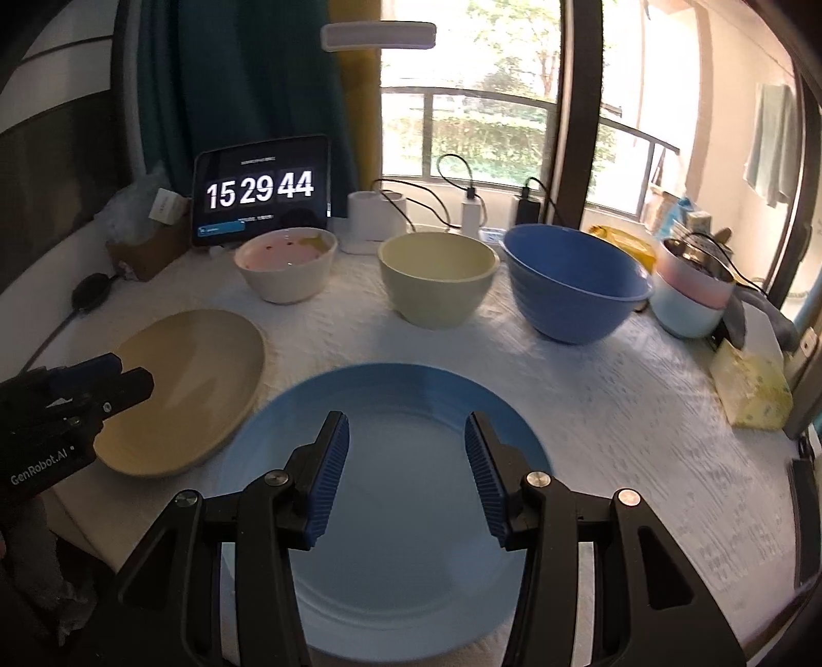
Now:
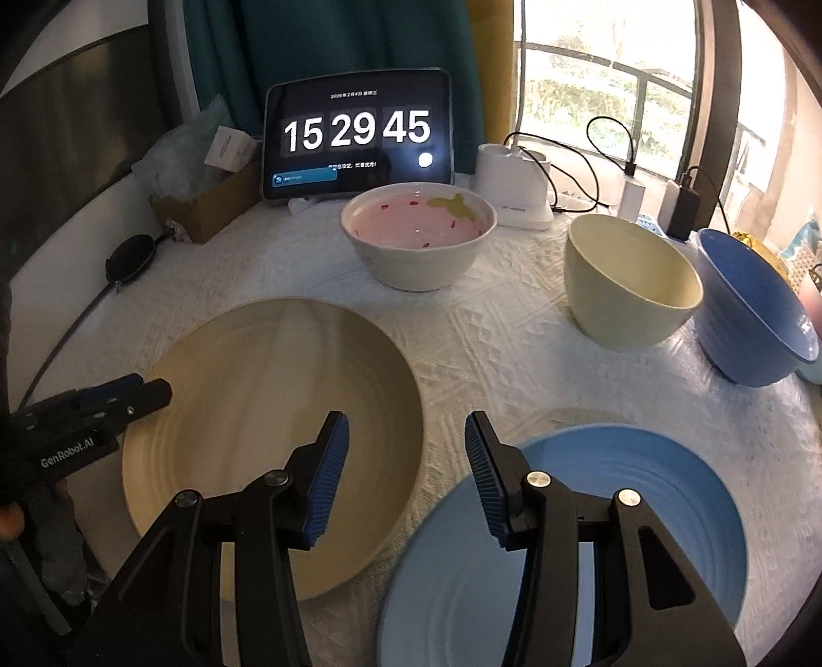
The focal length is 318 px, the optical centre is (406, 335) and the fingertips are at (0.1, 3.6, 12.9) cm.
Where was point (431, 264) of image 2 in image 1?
[285, 280]
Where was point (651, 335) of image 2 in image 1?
[446, 308]
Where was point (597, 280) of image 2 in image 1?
[394, 276]
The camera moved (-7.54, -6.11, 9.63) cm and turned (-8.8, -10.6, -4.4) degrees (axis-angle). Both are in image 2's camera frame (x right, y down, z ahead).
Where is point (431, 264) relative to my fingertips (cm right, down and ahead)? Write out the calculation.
In image 1: (285, 280)
Lens distortion: too large to triangulate
Estimated depth ≈ 20.5 cm
Right of the camera = (x - centre x) × depth / focal length = (431 - 406) × 20.5 / 318 = 1.6 cm
Down from the camera = (y - centre y) × depth / focal length = (264 - 335) × 20.5 / 318 = -4.6 cm
Offset = (right, down, depth) - fingertips = (1.6, -4.6, 20.5) - (0.1, 3.6, 12.9) = (1.5, -8.2, 7.6) cm
Would closing now pinch that exact spot? no
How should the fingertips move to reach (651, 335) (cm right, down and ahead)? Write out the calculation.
In image 1: (446, 308)
Lens distortion: too large to triangulate
Estimated depth ≈ 16.5 cm
Right of the camera ≈ 16.2 cm
Down from the camera ≈ 0.0 cm
Offset = (right, down, depth) - fingertips = (16.2, 0.0, 16.5) - (0.1, 3.6, 12.9) = (16.1, -3.6, 3.6) cm
Would closing now pinch that exact spot? no
